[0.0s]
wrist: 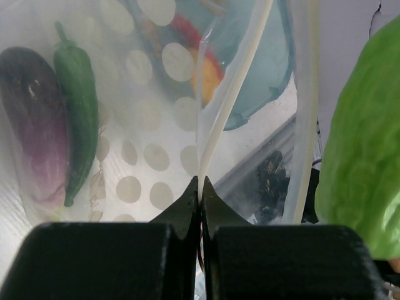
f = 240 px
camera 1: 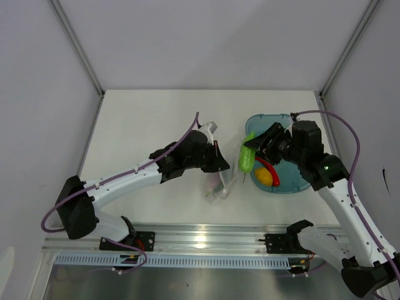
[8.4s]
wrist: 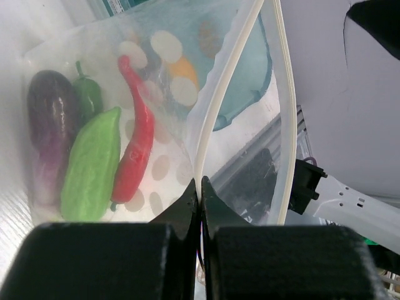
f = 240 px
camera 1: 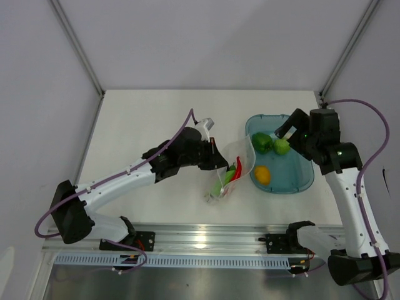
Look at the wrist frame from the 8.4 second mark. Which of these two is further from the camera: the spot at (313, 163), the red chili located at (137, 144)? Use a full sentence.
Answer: Out of the spot at (313, 163) and the red chili located at (137, 144), the one further from the camera is the spot at (313, 163).
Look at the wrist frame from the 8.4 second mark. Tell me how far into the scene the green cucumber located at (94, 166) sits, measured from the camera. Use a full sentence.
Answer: From where the picture was taken, the green cucumber located at (94, 166) is about 0.302 metres away.
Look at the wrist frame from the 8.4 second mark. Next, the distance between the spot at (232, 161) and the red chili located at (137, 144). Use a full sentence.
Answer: The direct distance between the spot at (232, 161) and the red chili located at (137, 144) works out to 0.215 metres.
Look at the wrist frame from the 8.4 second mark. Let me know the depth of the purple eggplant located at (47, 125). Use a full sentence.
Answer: The range from the camera to the purple eggplant located at (47, 125) is 0.288 metres.
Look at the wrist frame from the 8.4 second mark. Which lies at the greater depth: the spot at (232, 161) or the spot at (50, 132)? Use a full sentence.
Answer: Given the spot at (232, 161) and the spot at (50, 132), the farther one from the lens is the spot at (232, 161).
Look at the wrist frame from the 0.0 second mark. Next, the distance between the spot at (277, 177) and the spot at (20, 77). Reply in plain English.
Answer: Straight-line distance, the spot at (277, 177) to the spot at (20, 77): 0.481 metres.
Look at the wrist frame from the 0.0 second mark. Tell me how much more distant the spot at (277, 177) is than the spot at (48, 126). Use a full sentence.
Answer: Seen from the camera, the spot at (277, 177) lies further off than the spot at (48, 126) by about 0.287 metres.
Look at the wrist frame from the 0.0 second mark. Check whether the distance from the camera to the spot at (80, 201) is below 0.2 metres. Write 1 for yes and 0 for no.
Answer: 0
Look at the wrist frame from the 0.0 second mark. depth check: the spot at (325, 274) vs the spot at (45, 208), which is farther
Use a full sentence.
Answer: Comparing the spot at (45, 208) and the spot at (325, 274), the more distant object is the spot at (45, 208).
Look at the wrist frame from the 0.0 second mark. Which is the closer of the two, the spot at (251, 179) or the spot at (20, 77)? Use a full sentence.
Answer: Depth-wise, of the spot at (251, 179) and the spot at (20, 77), the nearer is the spot at (20, 77).
